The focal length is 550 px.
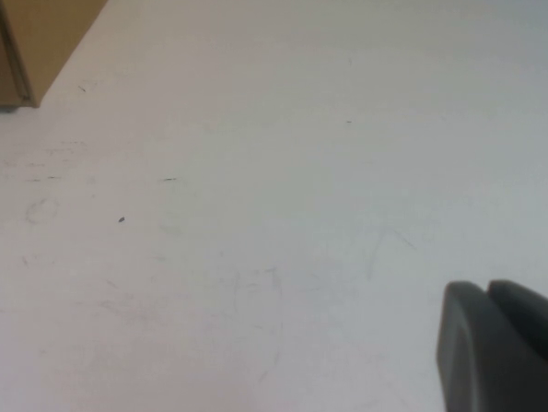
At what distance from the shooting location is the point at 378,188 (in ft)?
1.198

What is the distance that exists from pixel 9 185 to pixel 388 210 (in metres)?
0.249

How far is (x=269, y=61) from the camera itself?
20.36 inches

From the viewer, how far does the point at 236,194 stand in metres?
0.363

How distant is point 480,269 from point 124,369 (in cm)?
19.3

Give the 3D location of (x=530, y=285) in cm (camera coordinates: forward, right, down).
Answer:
(29.7, 13.5, 4.2)

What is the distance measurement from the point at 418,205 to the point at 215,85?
218mm

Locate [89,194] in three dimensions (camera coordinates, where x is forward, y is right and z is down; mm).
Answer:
(365, -120, -8)

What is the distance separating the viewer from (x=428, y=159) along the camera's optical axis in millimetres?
389

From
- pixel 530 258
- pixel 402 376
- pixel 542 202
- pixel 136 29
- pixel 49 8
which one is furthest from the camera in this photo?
pixel 136 29

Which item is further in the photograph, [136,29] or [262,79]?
[136,29]

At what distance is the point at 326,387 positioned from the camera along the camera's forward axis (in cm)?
25.0

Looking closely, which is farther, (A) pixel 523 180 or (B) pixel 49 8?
(B) pixel 49 8

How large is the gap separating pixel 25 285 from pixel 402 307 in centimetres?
20.2

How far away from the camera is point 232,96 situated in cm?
46.6

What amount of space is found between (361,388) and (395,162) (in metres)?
0.183

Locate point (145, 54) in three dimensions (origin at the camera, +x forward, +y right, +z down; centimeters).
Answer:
(53.1, -12.1, -14.3)

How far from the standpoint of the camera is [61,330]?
0.912 feet

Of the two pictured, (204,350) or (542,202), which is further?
(542,202)

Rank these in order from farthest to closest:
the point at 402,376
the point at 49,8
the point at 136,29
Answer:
the point at 136,29
the point at 49,8
the point at 402,376

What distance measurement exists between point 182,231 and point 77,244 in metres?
0.061

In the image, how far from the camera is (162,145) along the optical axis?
409 mm

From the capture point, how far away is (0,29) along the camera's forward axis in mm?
406
